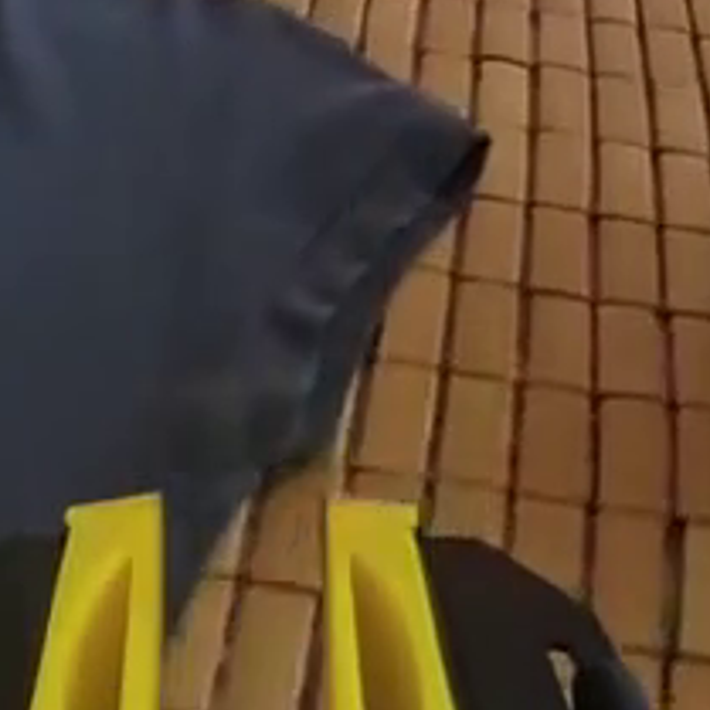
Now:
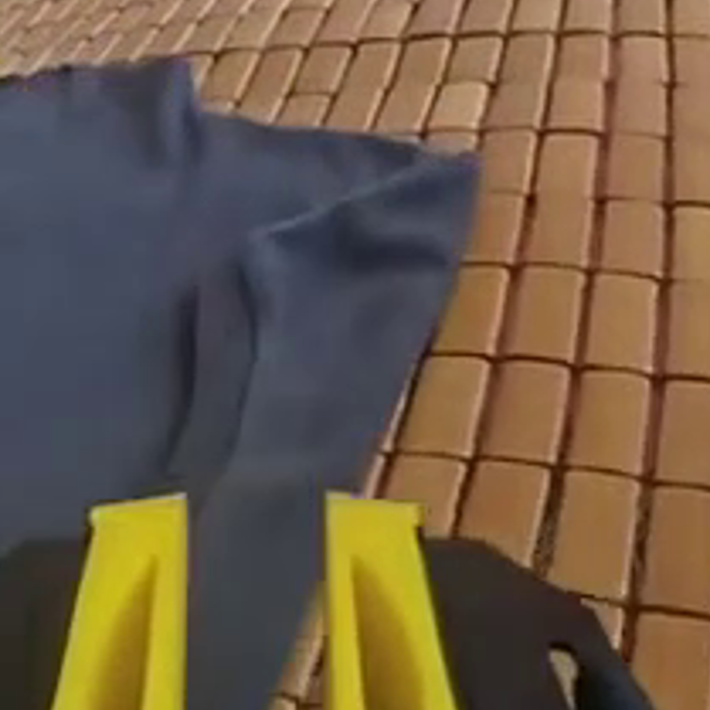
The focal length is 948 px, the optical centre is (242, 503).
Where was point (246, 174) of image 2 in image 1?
[94, 19]
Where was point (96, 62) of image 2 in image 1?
out of view
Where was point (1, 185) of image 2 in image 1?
out of view
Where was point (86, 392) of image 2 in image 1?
out of view
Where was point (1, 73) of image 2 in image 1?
out of view
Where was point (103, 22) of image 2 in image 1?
out of view
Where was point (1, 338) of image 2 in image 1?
out of view
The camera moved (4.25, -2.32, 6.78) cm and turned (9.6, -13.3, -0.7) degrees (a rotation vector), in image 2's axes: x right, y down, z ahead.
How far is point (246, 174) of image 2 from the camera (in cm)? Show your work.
Match in image 1: (94, 19)
Lens distortion: too large to triangulate
Estimated depth ≈ 49.3 cm
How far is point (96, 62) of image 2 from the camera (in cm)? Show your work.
Match in image 1: out of view, so can't triangulate
Estimated depth ≈ 63.9 cm
